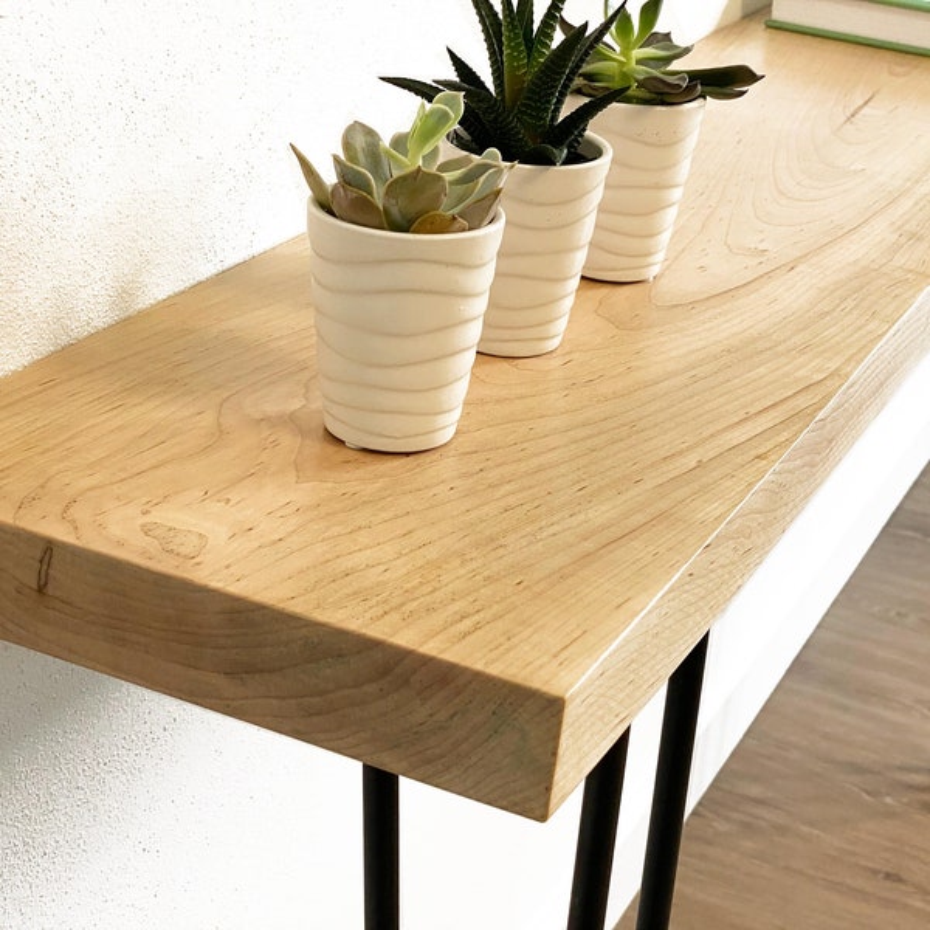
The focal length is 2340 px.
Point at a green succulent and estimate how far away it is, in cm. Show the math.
Position in the image: (411, 177)
Endpoints: (304, 177), (506, 175)
Apparent span = √((506 - 304)² + (177 - 175)²) = 202 px
Physical span ≈ 6.6 cm
Depth = focal length × physical span / apparent span = 2340 × 6.6 / 202 = 76.5 cm
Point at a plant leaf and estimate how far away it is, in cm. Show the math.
Position in the image: (547, 86)
Endpoints: (527, 134), (577, 27)
Apparent span = √((577 - 527)² + (134 - 27)²) = 118 px
Physical span ≈ 4.2 cm
Depth = focal length × physical span / apparent span = 2340 × 4.2 / 118 = 83.3 cm
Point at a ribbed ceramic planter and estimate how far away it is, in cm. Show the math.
Position in the image: (397, 329)
Endpoints: (388, 450), (403, 233)
Apparent span = √((403 - 388)² + (450 - 233)²) = 218 px
Physical span ≈ 7.2 cm
Depth = focal length × physical span / apparent span = 2340 × 7.2 / 218 = 77.3 cm
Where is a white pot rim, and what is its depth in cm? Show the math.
Position in the image: (396, 234)
Endpoints: (307, 208), (502, 223)
Apparent span = √((502 - 307)² + (223 - 208)²) = 196 px
Physical span ≈ 6.4 cm
Depth = focal length × physical span / apparent span = 2340 × 6.4 / 196 = 76.4 cm
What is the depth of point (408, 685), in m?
0.679
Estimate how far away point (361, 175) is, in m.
0.762
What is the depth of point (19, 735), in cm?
87.4
